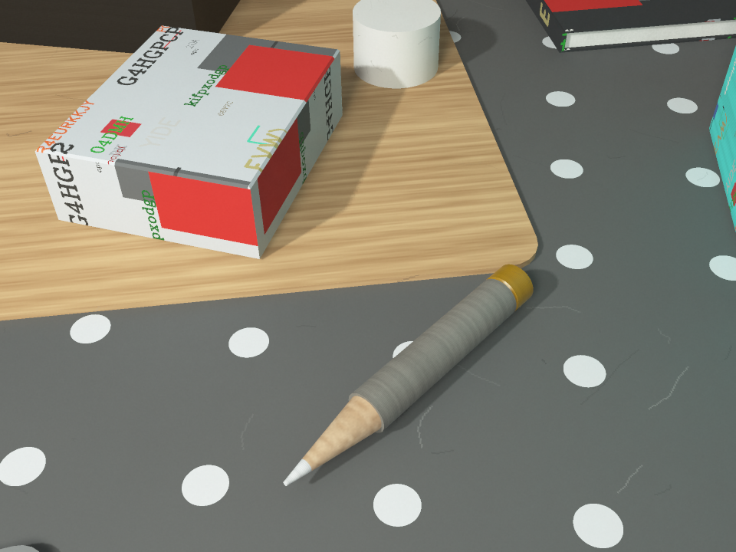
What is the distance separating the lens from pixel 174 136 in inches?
10.07

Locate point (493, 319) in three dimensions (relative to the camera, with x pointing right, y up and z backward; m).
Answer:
(0.035, -0.012, -0.228)

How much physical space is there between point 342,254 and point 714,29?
0.214 meters

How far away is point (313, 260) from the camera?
25.7 centimetres

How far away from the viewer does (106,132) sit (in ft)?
0.847

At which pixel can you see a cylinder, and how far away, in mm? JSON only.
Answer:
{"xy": [395, 41], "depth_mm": 316}

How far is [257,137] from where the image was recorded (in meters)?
0.255

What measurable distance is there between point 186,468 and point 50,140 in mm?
116

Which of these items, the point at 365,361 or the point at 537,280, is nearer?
the point at 365,361

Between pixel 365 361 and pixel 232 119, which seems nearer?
pixel 365 361

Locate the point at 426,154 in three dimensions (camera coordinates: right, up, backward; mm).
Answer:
(21, 44, -297)

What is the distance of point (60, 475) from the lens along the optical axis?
0.668ft

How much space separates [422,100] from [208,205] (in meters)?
0.114

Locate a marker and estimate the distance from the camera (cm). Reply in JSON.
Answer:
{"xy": [419, 366], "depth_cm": 21.3}

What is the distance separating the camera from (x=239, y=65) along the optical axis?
11.32 inches

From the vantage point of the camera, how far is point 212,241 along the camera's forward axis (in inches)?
10.11

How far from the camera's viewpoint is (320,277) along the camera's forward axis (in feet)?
0.823
